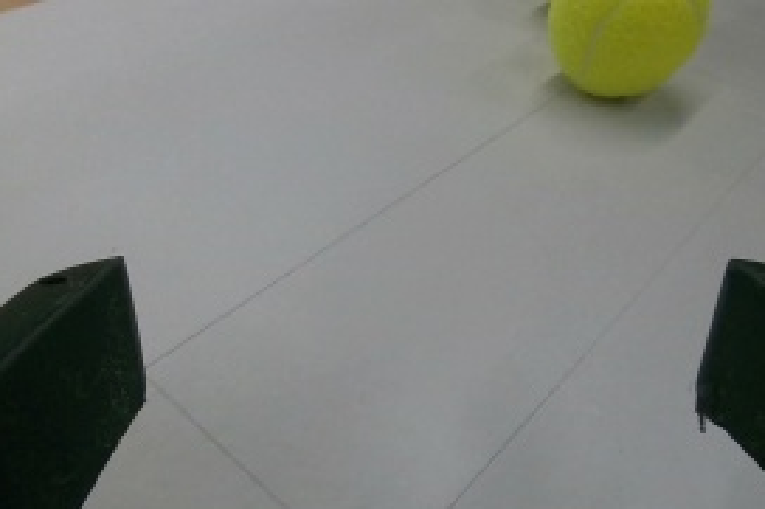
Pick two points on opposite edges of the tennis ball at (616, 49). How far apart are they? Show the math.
Real size ≈ 5.6 cm
Opposite edges: (555, 49), (693, 49)
Size in pixels = 693 - 555 = 138 px
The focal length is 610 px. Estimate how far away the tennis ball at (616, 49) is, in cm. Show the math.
Distance = focal length × real size / size in pixels = 610 × 5.6 / 138 = 24.8 cm
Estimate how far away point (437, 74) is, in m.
0.30
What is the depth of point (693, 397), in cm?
16.3
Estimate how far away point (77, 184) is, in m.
0.22
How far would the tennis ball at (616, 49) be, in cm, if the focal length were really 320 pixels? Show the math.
Distance = focal length × real size / size in pixels = 320 × 5.6 / 138 = 13.0 cm
